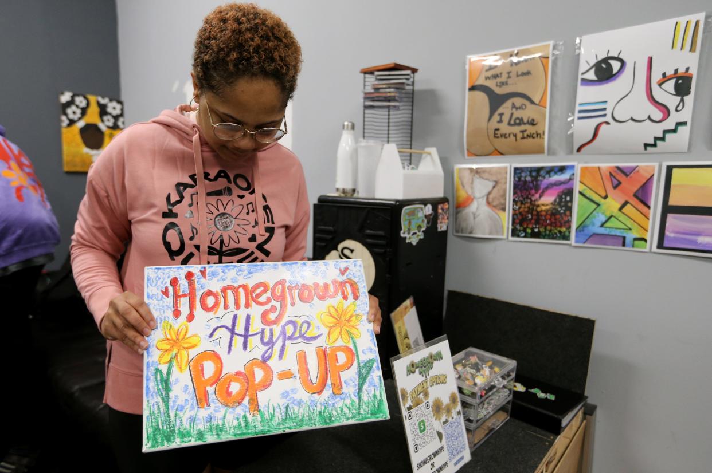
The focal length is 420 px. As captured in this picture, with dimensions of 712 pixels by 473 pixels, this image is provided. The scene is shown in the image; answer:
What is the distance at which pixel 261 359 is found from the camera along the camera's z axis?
2.57 ft

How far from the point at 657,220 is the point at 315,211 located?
3.38 feet

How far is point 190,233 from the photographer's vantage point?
2.76 ft

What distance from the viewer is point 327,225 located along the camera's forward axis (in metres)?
1.43

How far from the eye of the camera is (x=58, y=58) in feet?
9.00

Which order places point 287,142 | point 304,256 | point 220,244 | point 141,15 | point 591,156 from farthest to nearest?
point 141,15
point 287,142
point 591,156
point 304,256
point 220,244

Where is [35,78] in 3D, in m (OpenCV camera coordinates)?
(-2.02, -1.00, 2.66)

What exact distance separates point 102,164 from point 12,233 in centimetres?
111

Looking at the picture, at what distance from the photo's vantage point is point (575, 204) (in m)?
1.33

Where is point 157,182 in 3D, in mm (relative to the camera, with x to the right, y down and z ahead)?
(-389, -106, 828)

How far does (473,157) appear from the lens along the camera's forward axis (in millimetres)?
1531

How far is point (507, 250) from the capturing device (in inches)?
58.8

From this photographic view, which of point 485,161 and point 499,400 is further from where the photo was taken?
point 485,161

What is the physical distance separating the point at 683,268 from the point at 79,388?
2.17 metres

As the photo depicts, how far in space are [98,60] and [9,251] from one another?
1.96 metres

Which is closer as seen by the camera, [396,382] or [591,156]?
[396,382]

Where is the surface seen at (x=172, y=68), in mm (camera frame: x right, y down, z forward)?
(-1170, -1074, 2695)

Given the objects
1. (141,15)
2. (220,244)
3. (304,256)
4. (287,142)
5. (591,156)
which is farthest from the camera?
(141,15)

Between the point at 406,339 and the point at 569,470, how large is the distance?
0.63 metres

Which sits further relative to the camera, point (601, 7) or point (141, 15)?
point (141, 15)

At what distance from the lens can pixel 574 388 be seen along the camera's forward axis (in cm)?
133

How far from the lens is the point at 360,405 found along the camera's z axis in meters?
0.78

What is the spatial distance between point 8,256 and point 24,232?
0.11 meters
